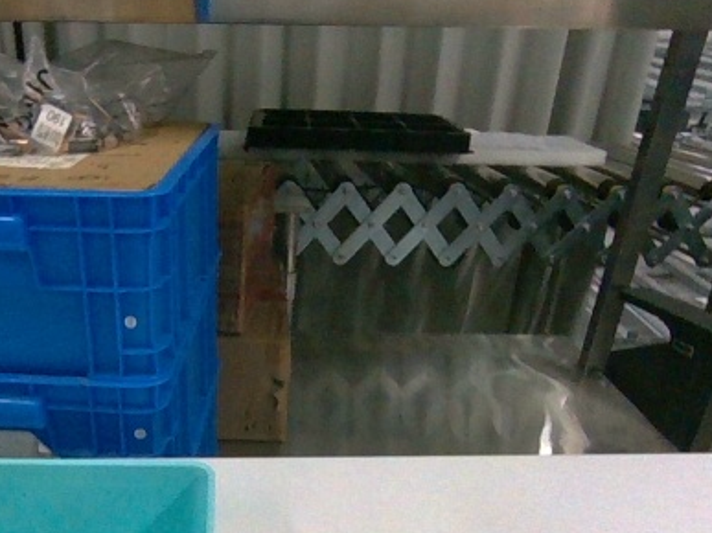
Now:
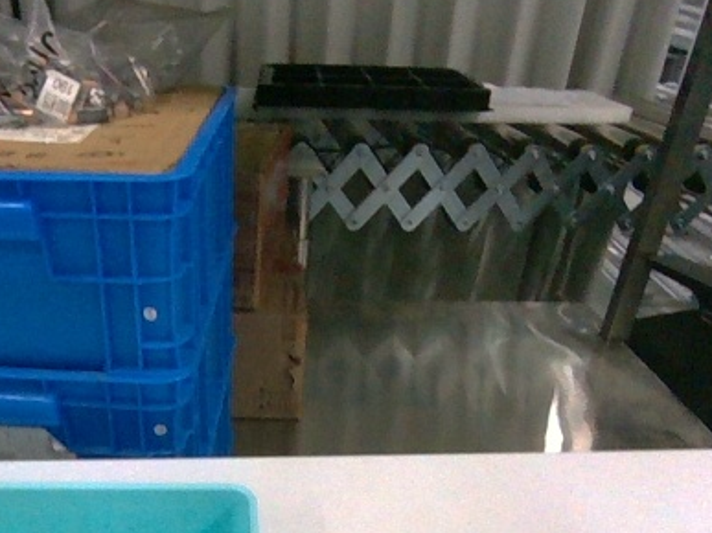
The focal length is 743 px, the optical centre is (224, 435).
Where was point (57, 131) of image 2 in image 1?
[50, 158]
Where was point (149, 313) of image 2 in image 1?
[130, 321]
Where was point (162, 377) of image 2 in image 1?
[142, 382]
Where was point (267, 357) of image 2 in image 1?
[252, 379]
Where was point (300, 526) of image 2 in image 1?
[267, 517]
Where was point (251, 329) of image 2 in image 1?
[236, 353]
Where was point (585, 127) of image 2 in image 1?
[563, 169]
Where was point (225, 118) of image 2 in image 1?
[207, 148]
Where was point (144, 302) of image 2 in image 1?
[125, 311]
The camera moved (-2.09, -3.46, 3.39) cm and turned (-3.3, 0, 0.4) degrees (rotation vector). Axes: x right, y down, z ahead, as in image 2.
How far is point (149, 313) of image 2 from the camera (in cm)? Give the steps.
In image 1: (130, 321)
Lens distortion: small
With the camera's turn undone = (130, 321) rotated by (3.3, 0, -0.4) degrees = (128, 277)
Parallax in y = 277 - 313 = -36 px
Pixels from centre = 277 - 435 = -158 px
Depth = (focal length * move down - pixels from centre * move ahead) / parallax = (743 * (-3.46) - (-158) * 3.39) / (-36) = (-2570.78 - (-535.62)) / (-36) = -2035.16 / (-36) = 56.5 cm
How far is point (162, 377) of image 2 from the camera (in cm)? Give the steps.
In image 1: (142, 382)
Lens distortion: small
With the camera's turn undone = (142, 382) rotated by (3.3, 0, -0.4) degrees = (141, 339)
Parallax in y = 339 - 377 = -38 px
Pixels from centre = 339 - 435 = -96 px
Depth = (focal length * move down - pixels from centre * move ahead) / parallax = (743 * (-3.46) - (-96) * 3.39) / (-38) = (-2570.78 - (-325.44)) / (-38) = -2245.34 / (-38) = 59.1 cm
